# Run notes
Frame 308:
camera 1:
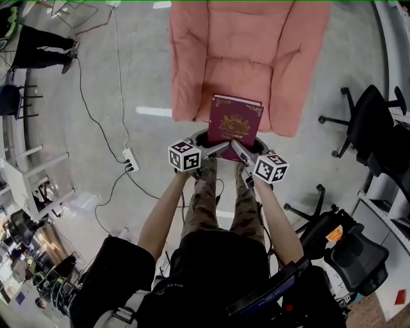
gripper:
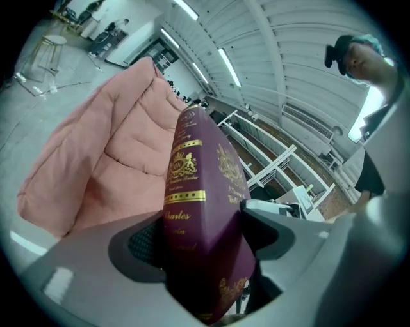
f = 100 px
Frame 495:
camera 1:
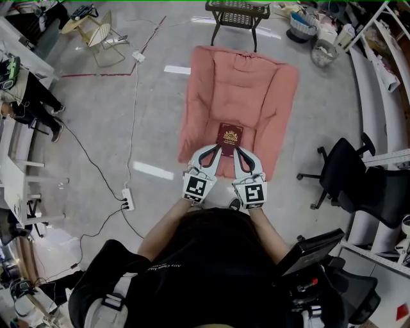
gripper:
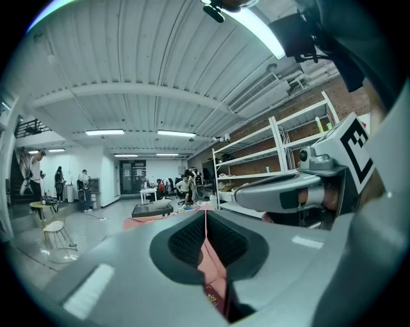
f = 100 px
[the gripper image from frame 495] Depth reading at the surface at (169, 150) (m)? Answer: 5.210
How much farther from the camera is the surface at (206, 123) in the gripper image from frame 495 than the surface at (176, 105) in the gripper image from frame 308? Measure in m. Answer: 2.629
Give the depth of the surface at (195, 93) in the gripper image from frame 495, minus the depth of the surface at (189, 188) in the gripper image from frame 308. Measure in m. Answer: 1.754
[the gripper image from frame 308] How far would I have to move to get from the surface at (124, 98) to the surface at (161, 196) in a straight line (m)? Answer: 0.476
